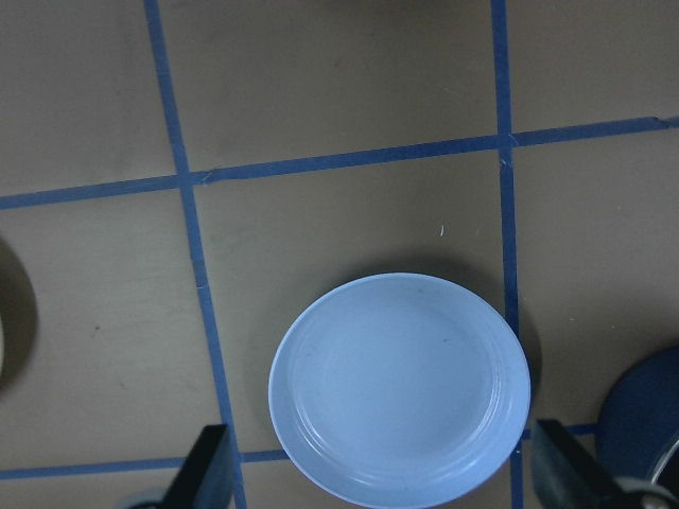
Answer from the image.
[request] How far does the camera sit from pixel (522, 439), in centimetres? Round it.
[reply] 41 cm
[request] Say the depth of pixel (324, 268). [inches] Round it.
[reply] 15 in
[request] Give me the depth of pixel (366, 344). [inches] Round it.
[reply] 15 in
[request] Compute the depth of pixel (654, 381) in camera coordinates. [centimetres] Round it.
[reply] 36 cm
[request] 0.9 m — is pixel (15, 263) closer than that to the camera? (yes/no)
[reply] yes
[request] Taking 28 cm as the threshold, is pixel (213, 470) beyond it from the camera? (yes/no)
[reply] no
